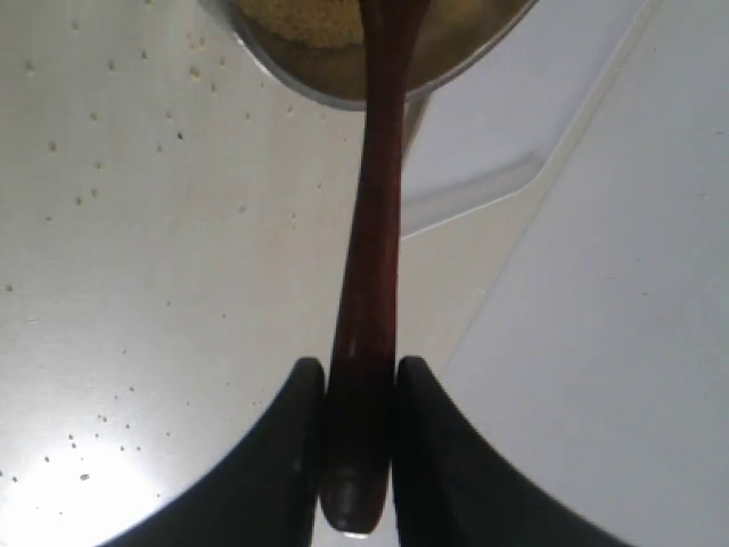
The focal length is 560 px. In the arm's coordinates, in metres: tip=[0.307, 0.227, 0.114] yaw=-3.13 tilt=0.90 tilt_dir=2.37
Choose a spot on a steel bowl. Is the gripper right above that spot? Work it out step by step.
Steel bowl: at (459, 31)
Going straight down, the gripper lands at: (89, 99)
Offset right in the image ≈ 0.098 m
Offset up in the image ≈ 0.015 m
Image right, in the arm's axes = (cos(yaw), sin(yaw)) = (cos(-3.13), sin(-3.13)) = (-1.000, -0.012)
Image up, in the arm's axes = (-sin(yaw), cos(yaw)) = (0.012, -1.000)
Move = offset right × image right + offset up × image up = 0.098 × (-1.000, -0.012) + 0.015 × (0.012, -1.000) = (-0.098, -0.016) m
Goal = tip + move = (0.307, 0.227) + (-0.098, -0.016) = (0.209, 0.211) m
Length of the move = √((-0.098)² + (-0.016)²) = 0.099 m
Lined up (within 0.02 m)? 0.099 ≥ 0.02, so no
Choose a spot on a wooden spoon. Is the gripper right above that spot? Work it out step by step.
Wooden spoon: at (358, 430)
Going straight down, the gripper lands at: (89, 99)
Offset right in the image ≈ -0.008 m, after correcting for the viewing angle (in raw pixels, the point is right of the landing spot)
Offset up in the image ≈ 0.013 m, after correcting for the viewing angle (in raw pixels, the point is below the landing spot)
Image right, in the arm's axes = (cos(yaw), sin(yaw)) = (cos(-3.13), sin(-3.13)) = (-1.000, -0.012)
Image up, in the arm's axes = (-sin(yaw), cos(yaw)) = (0.012, -1.000)
Move = offset right × image right + offset up × image up = -0.008 × (-1.000, -0.012) + 0.013 × (0.012, -1.000) = (0.008, -0.013) m
Goal = tip + move = (0.307, 0.227) + (0.008, -0.013) = (0.315, 0.214) m
Length of the move = √(0.008² + (-0.013)²) = 0.015 m
Lined up (within 0.02 m)? 0.015 < 0.02, so yes
